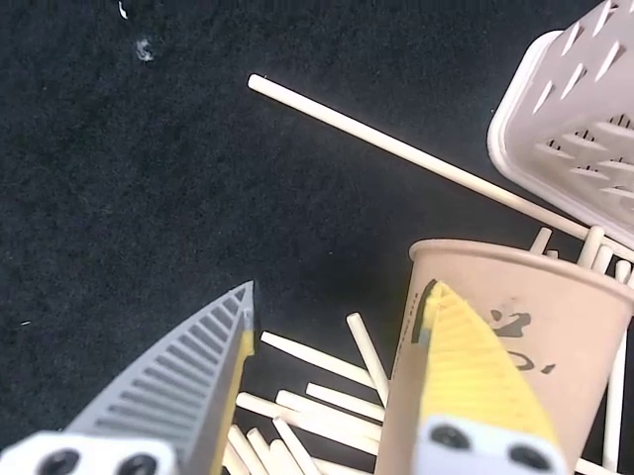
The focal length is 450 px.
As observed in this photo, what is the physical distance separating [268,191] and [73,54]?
0.091 m

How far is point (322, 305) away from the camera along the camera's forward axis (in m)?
0.184

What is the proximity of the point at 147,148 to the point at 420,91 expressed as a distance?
11.4 cm

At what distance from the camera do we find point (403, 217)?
18.9 centimetres

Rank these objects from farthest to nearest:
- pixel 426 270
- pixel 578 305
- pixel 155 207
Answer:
pixel 155 207 > pixel 426 270 > pixel 578 305

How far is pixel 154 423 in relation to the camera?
7.7 centimetres

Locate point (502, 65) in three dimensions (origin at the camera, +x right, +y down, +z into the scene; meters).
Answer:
(0.084, -0.071, 0.194)

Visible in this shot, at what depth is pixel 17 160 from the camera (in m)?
0.169

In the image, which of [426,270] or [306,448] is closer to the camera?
[426,270]

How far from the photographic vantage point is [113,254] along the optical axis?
173 mm

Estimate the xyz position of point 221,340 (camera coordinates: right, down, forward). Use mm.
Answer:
(-19, 24, 100)

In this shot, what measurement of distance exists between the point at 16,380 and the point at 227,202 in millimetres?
102

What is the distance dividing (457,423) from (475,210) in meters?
0.128

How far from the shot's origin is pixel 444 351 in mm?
99

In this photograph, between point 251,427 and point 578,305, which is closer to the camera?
point 578,305

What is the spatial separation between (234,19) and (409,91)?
0.077 meters

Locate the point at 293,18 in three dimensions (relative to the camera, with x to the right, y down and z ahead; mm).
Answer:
(-5, -87, 184)

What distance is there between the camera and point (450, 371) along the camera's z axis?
92 mm

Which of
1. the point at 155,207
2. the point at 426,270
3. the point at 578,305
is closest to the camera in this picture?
the point at 578,305

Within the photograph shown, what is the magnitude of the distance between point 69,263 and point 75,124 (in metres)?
0.053

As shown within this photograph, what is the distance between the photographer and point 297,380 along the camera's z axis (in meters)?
0.182

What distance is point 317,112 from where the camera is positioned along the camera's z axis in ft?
0.604
